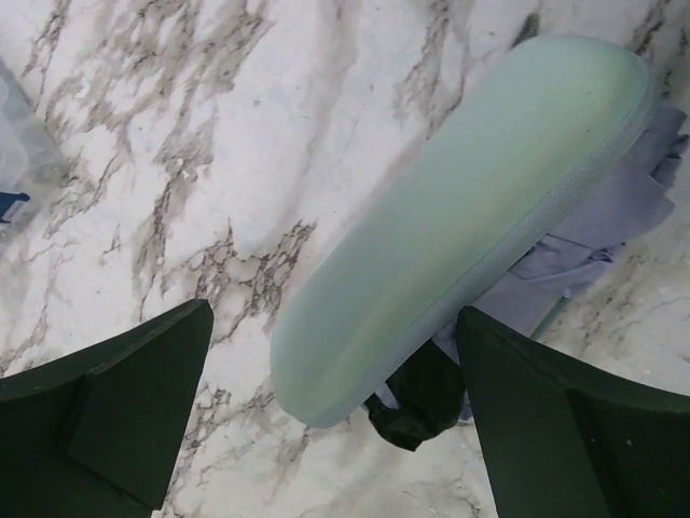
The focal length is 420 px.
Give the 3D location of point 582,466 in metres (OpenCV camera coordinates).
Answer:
(0.038, 0.033, 0.068)

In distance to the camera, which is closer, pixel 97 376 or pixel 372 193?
pixel 97 376

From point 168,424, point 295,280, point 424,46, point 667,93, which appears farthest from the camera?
point 295,280

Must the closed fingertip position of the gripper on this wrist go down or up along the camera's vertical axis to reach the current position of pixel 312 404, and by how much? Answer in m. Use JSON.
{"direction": "down", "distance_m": 0.035}

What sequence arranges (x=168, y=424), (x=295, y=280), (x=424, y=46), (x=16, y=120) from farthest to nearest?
(x=16, y=120), (x=295, y=280), (x=424, y=46), (x=168, y=424)

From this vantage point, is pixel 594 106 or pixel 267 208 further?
pixel 267 208

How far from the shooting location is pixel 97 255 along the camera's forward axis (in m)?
0.300

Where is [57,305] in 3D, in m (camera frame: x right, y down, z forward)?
(-0.219, 0.032, 0.315)

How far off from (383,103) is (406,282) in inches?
4.97

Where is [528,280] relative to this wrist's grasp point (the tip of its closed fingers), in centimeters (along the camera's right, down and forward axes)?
(7.2, -1.3, 0.3)

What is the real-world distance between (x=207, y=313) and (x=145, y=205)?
17.3 centimetres

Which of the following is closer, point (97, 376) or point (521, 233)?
point (97, 376)

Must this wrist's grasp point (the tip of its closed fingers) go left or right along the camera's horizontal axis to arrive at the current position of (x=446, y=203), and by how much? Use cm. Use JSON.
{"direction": "right", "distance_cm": 4.0}

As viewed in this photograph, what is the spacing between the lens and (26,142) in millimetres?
278

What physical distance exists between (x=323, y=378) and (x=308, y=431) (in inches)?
4.49

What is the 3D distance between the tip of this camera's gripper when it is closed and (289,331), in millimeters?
34

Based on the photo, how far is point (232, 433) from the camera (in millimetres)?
271

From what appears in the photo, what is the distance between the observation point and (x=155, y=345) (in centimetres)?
10.6

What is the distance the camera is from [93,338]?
305mm

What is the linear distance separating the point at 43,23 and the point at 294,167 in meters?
0.233

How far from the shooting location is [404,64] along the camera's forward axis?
223 mm

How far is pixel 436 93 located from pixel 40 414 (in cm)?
21.2

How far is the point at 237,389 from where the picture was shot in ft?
0.878

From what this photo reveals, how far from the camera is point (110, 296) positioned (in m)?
0.298

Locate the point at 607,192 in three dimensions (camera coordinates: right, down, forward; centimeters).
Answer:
(8.8, -2.4, 14.2)

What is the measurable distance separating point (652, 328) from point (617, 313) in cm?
1.6

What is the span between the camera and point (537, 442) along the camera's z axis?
0.278 ft
